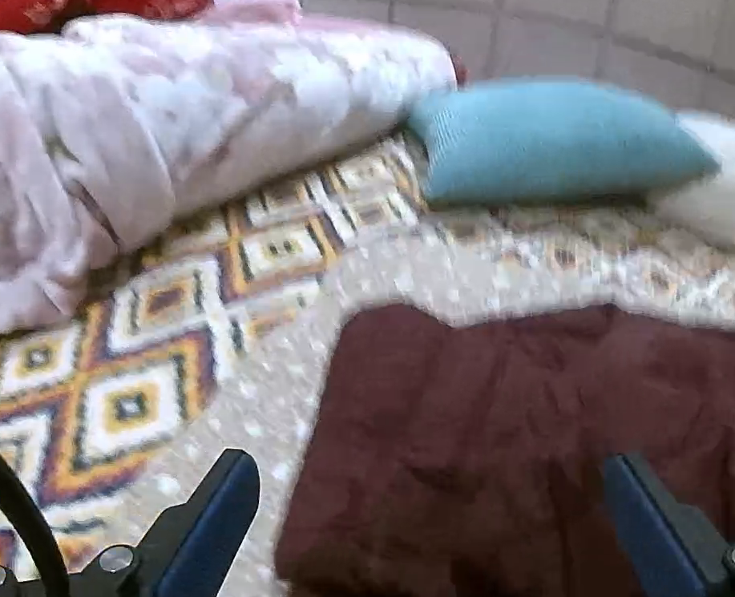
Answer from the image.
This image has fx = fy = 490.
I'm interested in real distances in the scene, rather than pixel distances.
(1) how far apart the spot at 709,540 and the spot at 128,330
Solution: 44 centimeters
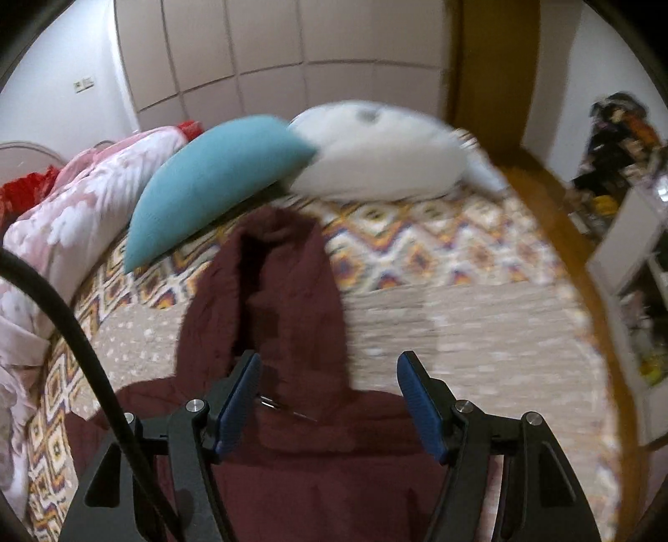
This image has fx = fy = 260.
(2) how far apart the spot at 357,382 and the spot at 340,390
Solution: 4 centimeters
